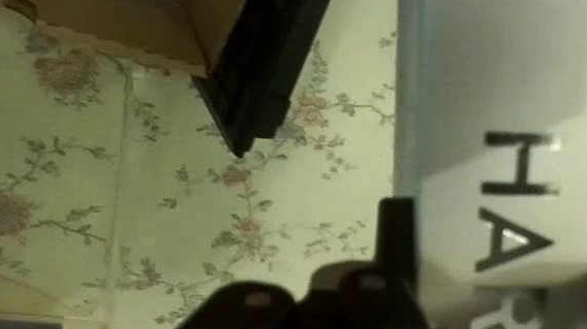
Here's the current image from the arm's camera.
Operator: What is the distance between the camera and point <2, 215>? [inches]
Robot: approx. 22.1 in
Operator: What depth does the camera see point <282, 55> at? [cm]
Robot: approx. 42.0 cm
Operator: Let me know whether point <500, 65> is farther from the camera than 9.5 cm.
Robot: yes
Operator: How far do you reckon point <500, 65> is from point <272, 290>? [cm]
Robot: approx. 5.3 cm
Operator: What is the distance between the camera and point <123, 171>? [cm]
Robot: approx. 56.8 cm
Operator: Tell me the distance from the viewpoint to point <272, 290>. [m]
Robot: approx. 0.123 m
